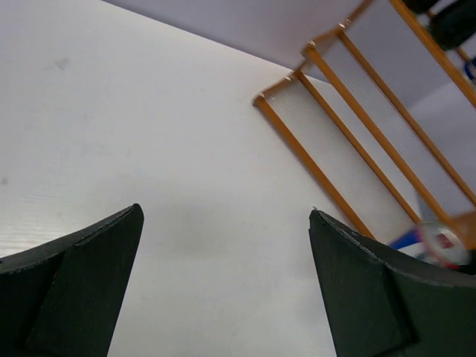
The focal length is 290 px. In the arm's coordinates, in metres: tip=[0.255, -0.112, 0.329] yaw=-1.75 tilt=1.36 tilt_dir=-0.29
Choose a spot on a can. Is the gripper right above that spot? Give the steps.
Can: pixel (430, 242)
Spot straight below the gripper: (130, 280)
Error right in the picture ≈ 0.230 m
Error up in the picture ≈ 0.020 m
Picture right, in the arm's axes = (cos(yaw), sin(yaw)) = (cos(-1.75), sin(-1.75)) = (-0.178, -0.984)
Picture up, in the arm's axes = (-sin(yaw), cos(yaw)) = (0.984, -0.178)
Move = error right × picture right + error up × picture up = 0.230 × (-0.178, -0.984) + 0.020 × (0.984, -0.178) = (-0.021, -0.230) m
Goal = tip + move = (0.255, -0.112) + (-0.021, -0.230) = (0.234, -0.342) m
Length of the move = √((-0.021)² + (-0.230)²) = 0.231 m
Lined up (within 0.02 m)? 0.231 ≥ 0.02, so no
